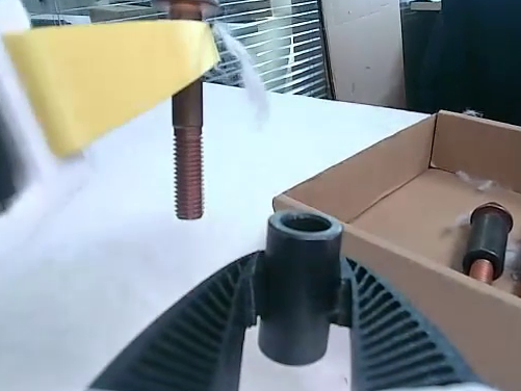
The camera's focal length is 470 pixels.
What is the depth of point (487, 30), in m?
0.59
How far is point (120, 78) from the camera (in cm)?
10.0
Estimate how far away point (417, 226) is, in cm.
26.2
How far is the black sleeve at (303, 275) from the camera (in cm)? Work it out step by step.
Actual span ~ 4.1 cm
Endpoints: (303, 211), (303, 365)
Apparent span = 365 - 211 = 154 px
Distance from the camera = focal length * actual span / apparent span = 470 * 4.1 / 154 = 12.5 cm
